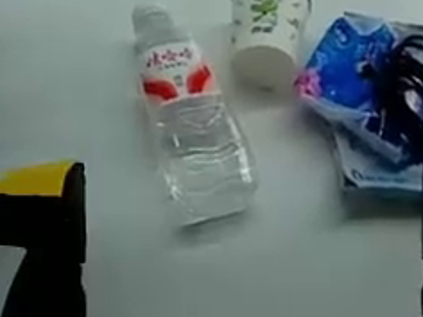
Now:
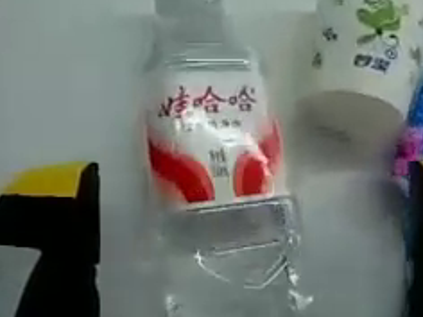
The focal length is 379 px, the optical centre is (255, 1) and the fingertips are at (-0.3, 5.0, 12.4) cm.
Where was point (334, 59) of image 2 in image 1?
[241, 35]
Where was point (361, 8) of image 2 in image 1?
[253, 3]
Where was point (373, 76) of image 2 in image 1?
[263, 36]
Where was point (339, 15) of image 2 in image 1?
[241, 10]
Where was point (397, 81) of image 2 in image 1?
[280, 36]
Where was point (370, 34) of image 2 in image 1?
[259, 16]
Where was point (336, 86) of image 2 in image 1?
[242, 47]
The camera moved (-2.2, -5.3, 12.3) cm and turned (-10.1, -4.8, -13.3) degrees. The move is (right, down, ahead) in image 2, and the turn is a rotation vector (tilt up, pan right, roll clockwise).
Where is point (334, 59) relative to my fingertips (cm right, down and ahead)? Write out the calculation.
Same point in image 1: (241, 35)
Lens distortion: small
Without the rotation = (241, 35) rotated by (10.1, 4.8, 13.3) degrees = (273, -32)
Shift in y = -32 - 59 = -91 px
Pixels from centre = -32 - 1 = -33 px
Depth = (focal length * move down - pixels from centre * move ahead) / shift = (379 * (-5.3) - (-33) * 12.3) / (-91) = (-2008.7 - (-405.9)) / (-91) = -1602.8 / (-91) = 17.6 cm
Right of the camera ~ 3.8 cm
Down from the camera ~ 2.8 cm
From the fingertips = (right, down, depth) - fingertips = (3.8, 2.8, 17.6) - (-0.3, 5.0, 12.4) = (4.1, -2.2, 5.2) cm
Between the fingers? no
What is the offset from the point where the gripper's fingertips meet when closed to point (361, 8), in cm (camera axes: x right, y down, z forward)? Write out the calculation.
Same point in image 1: (253, 3)
Lens distortion: small
Without the rotation = (253, 3) rotated by (10.1, 4.8, 13.3) degrees = (292, -61)
Shift in x = 292 - 361 = -69 px
Pixels from centre = 292 - 255 = 37 px
Depth = (focal length * move right - pixels from centre * move ahead) / shift = (379 * (-2.2) - 37 * 12.3) / (-69) = (-833.8 - 455.1) / (-69) = -1288.9 / (-69) = 18.7 cm
Right of the camera ~ 5.4 cm
Down from the camera ~ 0.4 cm
From the fingertips = (right, down, depth) - fingertips = (5.4, 0.4, 18.7) - (-0.3, 5.0, 12.4) = (5.7, -4.6, 6.3) cm
Between the fingers? no
